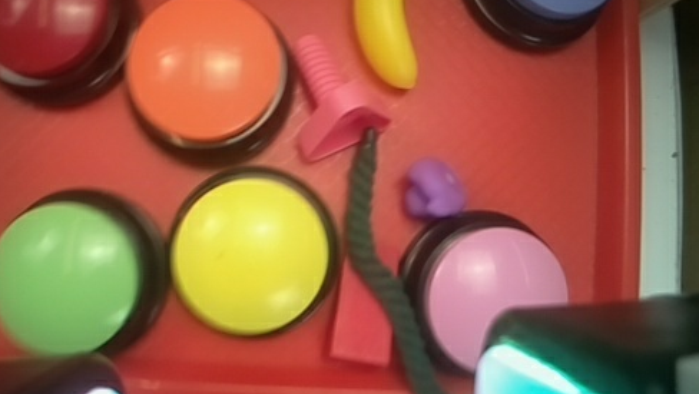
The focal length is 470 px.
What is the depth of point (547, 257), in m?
0.23
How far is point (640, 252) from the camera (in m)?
0.25
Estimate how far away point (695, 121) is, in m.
0.27
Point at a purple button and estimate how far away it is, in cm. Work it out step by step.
Position in the image: (494, 271)
Opposite edges: (431, 330), (544, 245)
Size in pixels = √((544 − 431)² + (330 − 245)²) = 141 px
Actual size ≈ 6.9 cm
Distance from the camera = focal length × actual size ÷ size in pixels = 470 × 6.9 ÷ 141 = 23.0 cm
